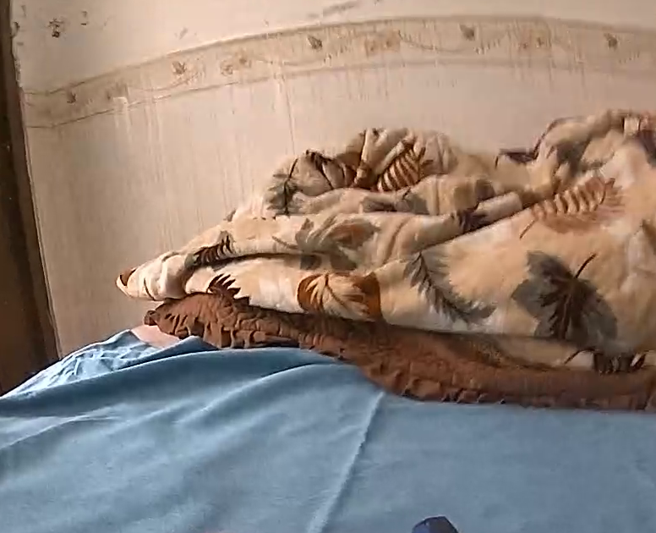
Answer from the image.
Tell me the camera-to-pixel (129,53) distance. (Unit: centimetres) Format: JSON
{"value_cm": 106.1}
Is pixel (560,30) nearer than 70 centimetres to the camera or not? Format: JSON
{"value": false}
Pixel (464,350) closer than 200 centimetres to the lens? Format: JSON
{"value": true}
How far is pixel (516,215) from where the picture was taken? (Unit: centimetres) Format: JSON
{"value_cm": 69.0}
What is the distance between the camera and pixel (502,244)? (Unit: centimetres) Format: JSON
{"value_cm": 65.7}
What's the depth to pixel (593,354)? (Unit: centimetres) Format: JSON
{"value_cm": 60.4}
